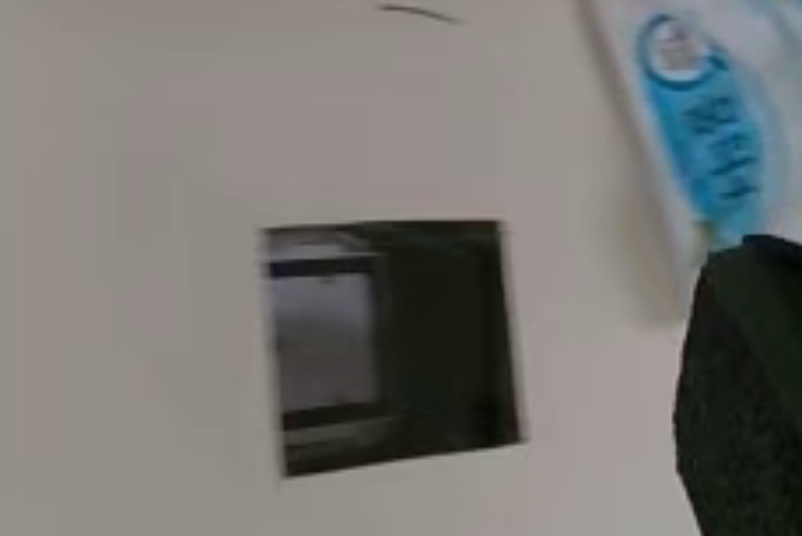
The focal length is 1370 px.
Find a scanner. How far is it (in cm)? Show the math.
Position in the image: (393, 348)
Edge pixels: (380, 221), (401, 462)
Apparent span = sqrt((401 - 380)^2 + (462 - 221)^2) = 242 px
Physical span: about 6.2 cm
Depth = focal length * physical span / apparent span = 1370 * 6.2 / 242 = 35.1 cm
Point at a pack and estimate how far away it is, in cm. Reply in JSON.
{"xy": [796, 85], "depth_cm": 35.2}
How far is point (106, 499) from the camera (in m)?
0.314
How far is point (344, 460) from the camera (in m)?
0.340
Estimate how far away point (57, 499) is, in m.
0.309
